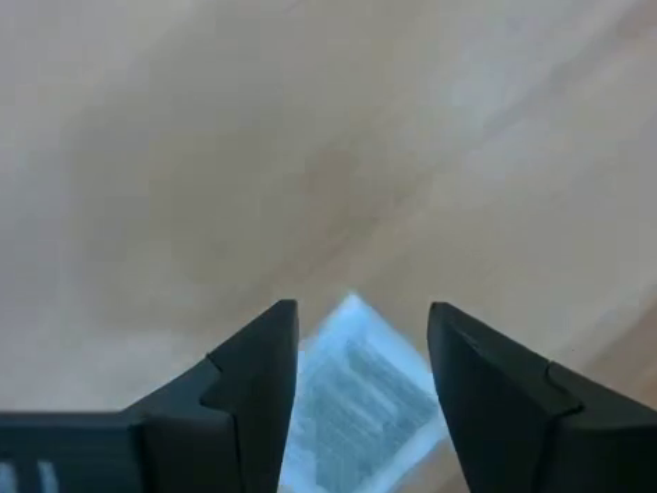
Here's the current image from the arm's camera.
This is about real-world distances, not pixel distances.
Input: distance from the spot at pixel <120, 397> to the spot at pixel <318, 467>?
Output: Approximately 2.4 inches
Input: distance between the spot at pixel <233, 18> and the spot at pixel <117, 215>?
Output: Approximately 2.3 inches
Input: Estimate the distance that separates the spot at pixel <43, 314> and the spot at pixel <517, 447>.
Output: Approximately 4.7 inches
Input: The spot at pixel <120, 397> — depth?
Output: Approximately 5.0 inches
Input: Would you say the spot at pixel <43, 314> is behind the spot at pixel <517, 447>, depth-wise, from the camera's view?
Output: Yes
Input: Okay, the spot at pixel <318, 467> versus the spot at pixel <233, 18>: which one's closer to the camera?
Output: The spot at pixel <233, 18>
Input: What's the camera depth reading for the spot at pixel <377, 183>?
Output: Approximately 4.8 inches
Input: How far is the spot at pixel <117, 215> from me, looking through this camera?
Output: Approximately 4.7 inches
